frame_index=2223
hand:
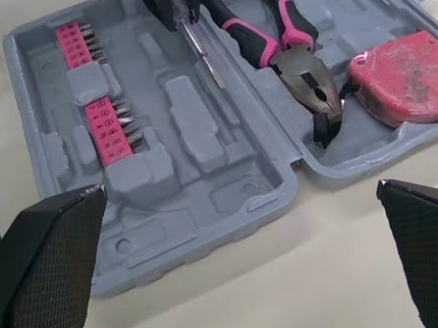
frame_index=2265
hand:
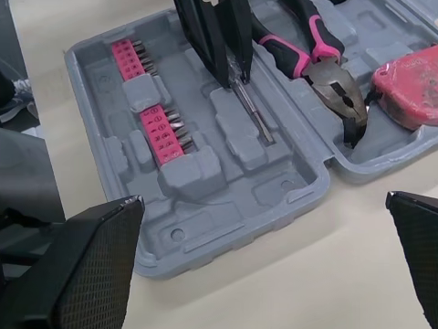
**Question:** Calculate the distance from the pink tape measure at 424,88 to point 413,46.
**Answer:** around 4.9 centimeters

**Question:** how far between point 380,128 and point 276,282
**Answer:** around 11.8 centimeters

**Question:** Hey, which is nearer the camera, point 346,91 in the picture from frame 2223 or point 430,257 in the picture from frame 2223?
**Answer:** point 430,257 in the picture from frame 2223

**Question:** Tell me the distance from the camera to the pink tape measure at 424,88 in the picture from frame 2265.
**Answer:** around 22.1 centimeters

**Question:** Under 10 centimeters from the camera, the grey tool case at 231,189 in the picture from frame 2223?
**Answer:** no

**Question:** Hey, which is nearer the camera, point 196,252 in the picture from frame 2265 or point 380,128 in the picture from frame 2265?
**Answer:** point 196,252 in the picture from frame 2265

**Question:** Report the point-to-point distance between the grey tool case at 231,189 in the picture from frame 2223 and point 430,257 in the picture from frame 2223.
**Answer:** around 13.4 centimeters

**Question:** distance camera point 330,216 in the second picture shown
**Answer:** around 21.0 centimeters

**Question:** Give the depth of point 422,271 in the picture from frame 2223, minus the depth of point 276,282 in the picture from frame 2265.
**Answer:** -11.0 centimeters

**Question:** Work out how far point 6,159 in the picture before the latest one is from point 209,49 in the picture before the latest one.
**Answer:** around 14.3 centimeters

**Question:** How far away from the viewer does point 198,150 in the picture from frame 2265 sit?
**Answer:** around 22.9 centimeters

